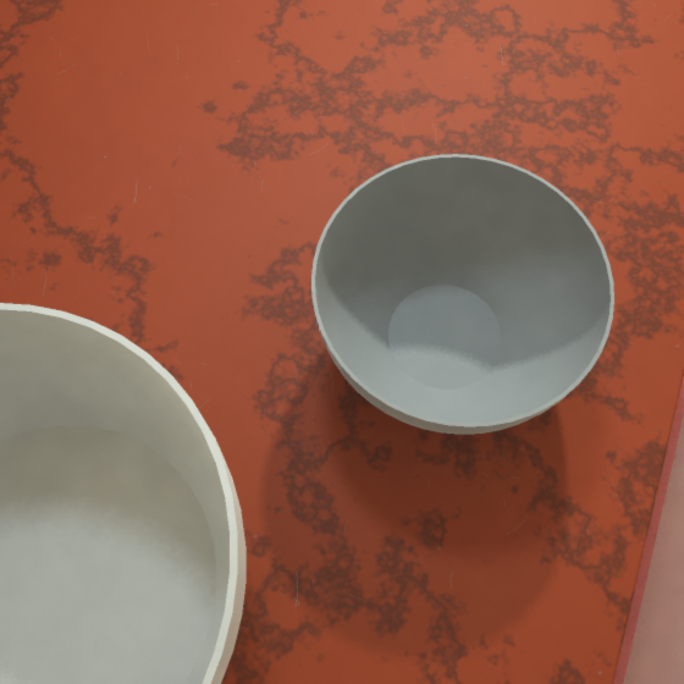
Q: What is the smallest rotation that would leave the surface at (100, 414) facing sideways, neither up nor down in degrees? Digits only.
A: 26
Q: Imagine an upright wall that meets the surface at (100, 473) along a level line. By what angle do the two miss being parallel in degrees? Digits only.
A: 90
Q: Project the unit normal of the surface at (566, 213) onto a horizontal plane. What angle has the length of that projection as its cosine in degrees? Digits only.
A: 4
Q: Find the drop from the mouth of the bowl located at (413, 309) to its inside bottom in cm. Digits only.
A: 7.7
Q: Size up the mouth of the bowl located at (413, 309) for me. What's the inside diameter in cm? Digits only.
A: 15.3
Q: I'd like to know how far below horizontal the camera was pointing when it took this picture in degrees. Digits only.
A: 68
